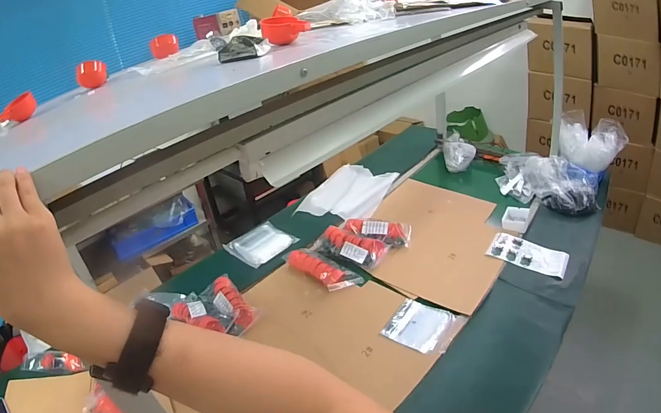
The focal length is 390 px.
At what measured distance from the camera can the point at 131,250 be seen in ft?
6.998

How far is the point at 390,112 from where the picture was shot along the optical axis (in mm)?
618

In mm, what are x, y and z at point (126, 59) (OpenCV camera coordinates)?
(-1336, -991, 2179)

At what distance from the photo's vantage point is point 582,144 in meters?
1.509

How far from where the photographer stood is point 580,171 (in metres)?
1.388

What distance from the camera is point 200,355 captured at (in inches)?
9.52

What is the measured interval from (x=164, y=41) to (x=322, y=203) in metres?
1.077

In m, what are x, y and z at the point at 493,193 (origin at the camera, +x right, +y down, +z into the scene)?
(0.728, -0.048, 1.605)

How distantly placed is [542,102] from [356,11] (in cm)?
222.9

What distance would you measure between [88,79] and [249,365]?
0.633 m

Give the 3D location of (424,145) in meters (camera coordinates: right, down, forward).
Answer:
(0.506, -0.313, 1.982)

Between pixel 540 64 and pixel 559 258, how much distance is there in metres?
1.589

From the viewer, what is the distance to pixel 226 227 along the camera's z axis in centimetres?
282.6

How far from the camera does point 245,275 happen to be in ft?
4.360

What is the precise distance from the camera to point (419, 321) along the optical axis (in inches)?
42.91

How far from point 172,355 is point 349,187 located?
1.550 meters

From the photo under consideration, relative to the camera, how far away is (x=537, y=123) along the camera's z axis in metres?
2.431

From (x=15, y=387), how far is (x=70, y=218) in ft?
3.601
